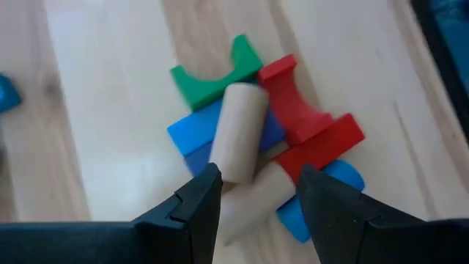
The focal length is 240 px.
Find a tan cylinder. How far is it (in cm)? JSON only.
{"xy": [235, 147], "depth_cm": 14.4}
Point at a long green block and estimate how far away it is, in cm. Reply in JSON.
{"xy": [201, 91], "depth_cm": 16.0}
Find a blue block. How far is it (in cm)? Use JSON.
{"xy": [339, 169], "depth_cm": 16.9}
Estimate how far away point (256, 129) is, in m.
0.149
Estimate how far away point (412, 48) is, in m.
0.226
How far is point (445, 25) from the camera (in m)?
0.232
